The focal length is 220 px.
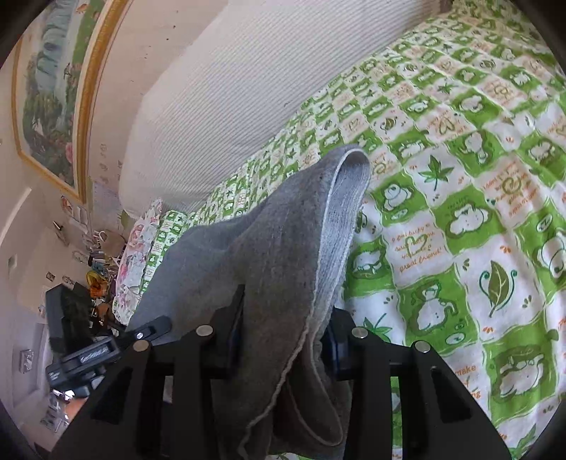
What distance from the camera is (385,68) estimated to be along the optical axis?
0.738ft

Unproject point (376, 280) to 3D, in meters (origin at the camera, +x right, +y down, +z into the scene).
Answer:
(0.059, 0.029, 0.123)

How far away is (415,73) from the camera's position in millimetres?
173

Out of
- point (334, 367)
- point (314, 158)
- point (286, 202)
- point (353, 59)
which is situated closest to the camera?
point (334, 367)

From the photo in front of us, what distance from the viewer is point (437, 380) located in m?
0.05

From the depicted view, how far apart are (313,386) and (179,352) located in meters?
0.05

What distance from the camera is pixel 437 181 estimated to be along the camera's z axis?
119 millimetres

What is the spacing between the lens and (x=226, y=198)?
0.51 m

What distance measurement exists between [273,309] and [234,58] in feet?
1.80

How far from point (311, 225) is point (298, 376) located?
0.06 metres

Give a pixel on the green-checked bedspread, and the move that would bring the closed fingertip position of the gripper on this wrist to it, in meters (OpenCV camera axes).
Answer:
(460, 219), offset (0.102, -0.044, -0.035)

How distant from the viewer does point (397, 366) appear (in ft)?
0.20

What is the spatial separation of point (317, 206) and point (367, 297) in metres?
0.07

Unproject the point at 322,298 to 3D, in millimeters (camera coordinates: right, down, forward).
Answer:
(17, 26, 85)

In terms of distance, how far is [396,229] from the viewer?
133 mm

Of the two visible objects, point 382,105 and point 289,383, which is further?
point 382,105

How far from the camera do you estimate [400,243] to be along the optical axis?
0.12 meters

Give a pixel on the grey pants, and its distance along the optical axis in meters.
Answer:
(269,254), 0.101 meters

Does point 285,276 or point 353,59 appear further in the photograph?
point 353,59
